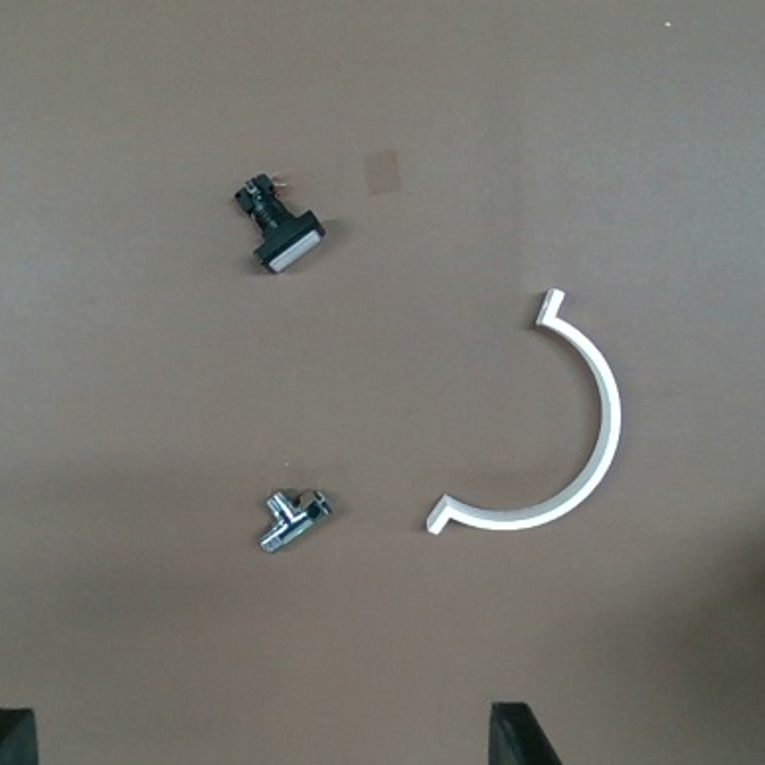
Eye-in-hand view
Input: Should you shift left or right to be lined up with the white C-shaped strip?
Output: The white C-shaped strip? right.
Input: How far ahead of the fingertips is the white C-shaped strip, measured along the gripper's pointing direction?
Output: 38.5cm along the approach axis.
